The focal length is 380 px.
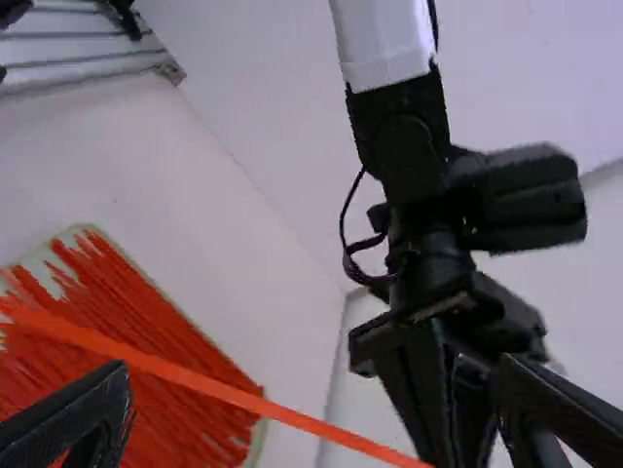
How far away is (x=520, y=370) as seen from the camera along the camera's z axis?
84 millimetres

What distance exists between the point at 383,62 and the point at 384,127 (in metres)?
0.036

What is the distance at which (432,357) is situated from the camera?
192mm

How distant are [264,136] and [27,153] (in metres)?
0.444

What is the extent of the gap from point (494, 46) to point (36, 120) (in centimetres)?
71.7

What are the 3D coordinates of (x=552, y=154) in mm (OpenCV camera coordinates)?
(150, -52, 236)

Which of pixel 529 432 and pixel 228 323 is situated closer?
pixel 529 432

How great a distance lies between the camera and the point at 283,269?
2.632 feet

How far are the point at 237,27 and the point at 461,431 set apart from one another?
756 millimetres

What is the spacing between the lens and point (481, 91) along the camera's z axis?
0.696 m

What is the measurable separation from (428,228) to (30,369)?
37.6 centimetres

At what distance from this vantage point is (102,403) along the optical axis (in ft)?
0.268

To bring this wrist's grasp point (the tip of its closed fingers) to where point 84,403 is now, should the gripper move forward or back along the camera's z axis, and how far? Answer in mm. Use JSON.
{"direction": "back", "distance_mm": 19}

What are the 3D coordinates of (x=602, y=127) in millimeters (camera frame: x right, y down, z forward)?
(530, -204, 692)

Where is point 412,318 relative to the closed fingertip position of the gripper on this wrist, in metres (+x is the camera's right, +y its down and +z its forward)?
(0.055, 0.010, 0.118)

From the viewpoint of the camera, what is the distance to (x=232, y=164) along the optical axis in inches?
32.70

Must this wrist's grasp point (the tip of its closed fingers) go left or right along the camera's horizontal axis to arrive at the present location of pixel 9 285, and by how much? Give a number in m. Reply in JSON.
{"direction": "left", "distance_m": 0.301}

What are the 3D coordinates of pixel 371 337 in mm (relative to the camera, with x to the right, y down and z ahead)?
(35, 60, 229)

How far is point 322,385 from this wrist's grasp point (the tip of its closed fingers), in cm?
67.3

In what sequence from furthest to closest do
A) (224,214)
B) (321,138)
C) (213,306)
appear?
(321,138) → (224,214) → (213,306)

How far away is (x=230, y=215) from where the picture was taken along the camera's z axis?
733 mm

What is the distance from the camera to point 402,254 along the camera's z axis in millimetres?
249

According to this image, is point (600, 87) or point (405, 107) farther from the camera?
point (600, 87)

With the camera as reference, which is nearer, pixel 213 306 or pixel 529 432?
pixel 529 432

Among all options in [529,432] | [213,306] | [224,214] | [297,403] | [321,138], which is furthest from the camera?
[321,138]

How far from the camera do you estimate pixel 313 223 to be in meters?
0.895

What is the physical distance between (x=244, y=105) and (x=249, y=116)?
0.023 m
